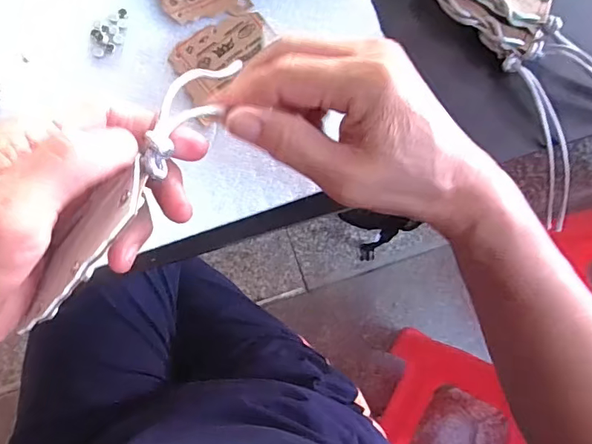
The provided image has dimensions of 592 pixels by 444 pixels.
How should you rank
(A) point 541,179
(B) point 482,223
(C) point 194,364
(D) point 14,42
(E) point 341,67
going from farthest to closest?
(A) point 541,179 > (C) point 194,364 > (D) point 14,42 > (B) point 482,223 > (E) point 341,67

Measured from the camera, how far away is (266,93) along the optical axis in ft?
0.745

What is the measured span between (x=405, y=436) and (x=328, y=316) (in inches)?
11.45

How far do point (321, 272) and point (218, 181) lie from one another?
0.806 metres

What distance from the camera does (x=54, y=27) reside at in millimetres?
309

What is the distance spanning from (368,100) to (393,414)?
0.851 meters

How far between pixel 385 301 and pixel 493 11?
0.818 m

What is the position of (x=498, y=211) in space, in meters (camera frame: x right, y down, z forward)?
(0.094, -0.004, 0.241)

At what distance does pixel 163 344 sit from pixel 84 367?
75 mm

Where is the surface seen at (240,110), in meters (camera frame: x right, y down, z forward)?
(-0.027, -0.053, 0.231)

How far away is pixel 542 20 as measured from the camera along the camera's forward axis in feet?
1.175

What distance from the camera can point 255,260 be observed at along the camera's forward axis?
1078 millimetres

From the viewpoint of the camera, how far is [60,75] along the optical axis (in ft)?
0.997

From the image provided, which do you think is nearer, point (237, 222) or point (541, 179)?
point (237, 222)

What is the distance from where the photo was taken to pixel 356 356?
3.518ft

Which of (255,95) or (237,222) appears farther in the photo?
(237,222)

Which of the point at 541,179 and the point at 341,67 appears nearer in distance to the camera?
the point at 341,67

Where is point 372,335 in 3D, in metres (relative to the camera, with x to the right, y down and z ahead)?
(0.164, 0.252, 1.089)

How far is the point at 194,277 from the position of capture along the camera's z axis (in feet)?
1.659

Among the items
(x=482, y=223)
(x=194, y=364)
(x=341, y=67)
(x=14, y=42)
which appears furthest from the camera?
(x=194, y=364)

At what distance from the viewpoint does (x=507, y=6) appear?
1.153 ft

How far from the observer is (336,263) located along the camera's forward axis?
1.109m

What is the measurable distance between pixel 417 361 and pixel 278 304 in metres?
0.309
